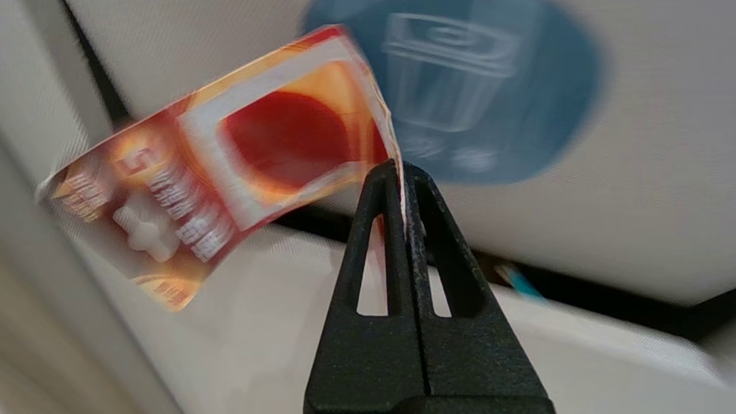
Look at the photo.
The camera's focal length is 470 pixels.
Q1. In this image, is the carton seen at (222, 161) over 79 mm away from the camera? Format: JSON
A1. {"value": true}

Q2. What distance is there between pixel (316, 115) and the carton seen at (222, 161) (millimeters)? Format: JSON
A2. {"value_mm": 41}

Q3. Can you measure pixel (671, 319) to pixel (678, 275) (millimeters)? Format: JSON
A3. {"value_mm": 36}

